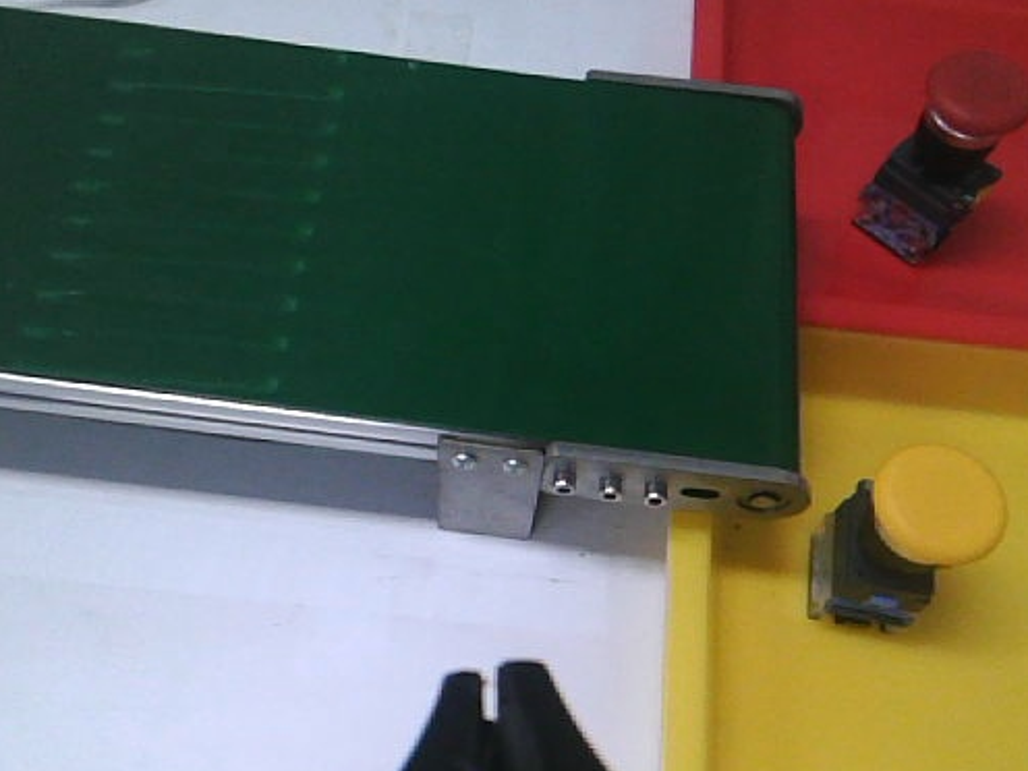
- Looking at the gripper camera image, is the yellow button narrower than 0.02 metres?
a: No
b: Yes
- a: No
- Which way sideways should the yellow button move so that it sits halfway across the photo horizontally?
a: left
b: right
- a: left
